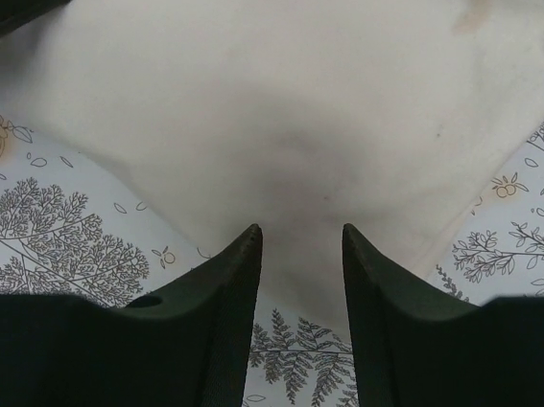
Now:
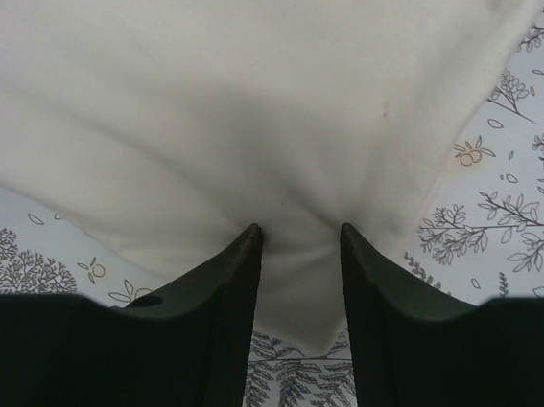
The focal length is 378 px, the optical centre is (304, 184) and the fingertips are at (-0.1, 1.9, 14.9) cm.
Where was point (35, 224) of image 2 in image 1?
[120, 213]
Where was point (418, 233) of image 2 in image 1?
[453, 252]
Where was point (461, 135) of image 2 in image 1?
[499, 170]
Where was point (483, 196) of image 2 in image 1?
[514, 226]
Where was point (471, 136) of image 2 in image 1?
[508, 172]
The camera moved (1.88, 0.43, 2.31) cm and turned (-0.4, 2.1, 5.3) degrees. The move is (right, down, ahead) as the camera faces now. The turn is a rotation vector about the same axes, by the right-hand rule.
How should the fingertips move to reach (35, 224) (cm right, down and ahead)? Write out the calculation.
Same point in image 1: (120, 213)
Lens distortion: small
With the camera's turn undone = (120, 213) rotated by (0.4, -2.1, -5.3) degrees = (106, 229)
Shift in x = 106 - 35 = 71 px
Pixels from centre = 106 - 304 = -198 px
Depth = (focal length * move right - pixels from centre * move ahead) / shift = (378 * 1.88 - (-198) * 2.31) / 71 = (710.64 - (-457.38)) / 71 = 1168.02 / 71 = 16.5 cm
Right of the camera ≈ -11.9 cm
Down from the camera ≈ 1.8 cm
From the fingertips = (right, down, depth) - fingertips = (-11.9, 1.8, 16.5) - (-0.1, 1.9, 14.9) = (-11.8, -0.1, 1.6) cm
Between the fingers? no
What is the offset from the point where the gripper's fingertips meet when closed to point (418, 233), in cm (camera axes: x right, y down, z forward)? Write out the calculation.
Same point in image 1: (453, 252)
Lens distortion: small
With the camera's turn undone = (453, 252) rotated by (0.4, -2.1, -5.3) degrees = (442, 235)
Shift in x = 442 - 418 = 24 px
Pixels from centre = 442 - 304 = 138 px
Depth = (focal length * move right - pixels from centre * move ahead) / shift = (378 * 1.88 - 138 * 2.31) / 24 = (710.64 - 318.78) / 24 = 391.86 / 24 = 16.3 cm
Right of the camera = (x - centre x) * depth / focal length = (418 - 304) * 16.3 / 378 = 4.9 cm
Down from the camera = (y - centre y) * depth / focal length = (233 - 184) * 16.3 / 378 = 2.1 cm
From the fingertips = (right, down, depth) - fingertips = (4.9, 2.1, 16.3) - (-0.1, 1.9, 14.9) = (5.0, 0.2, 1.4) cm
Between the fingers? no
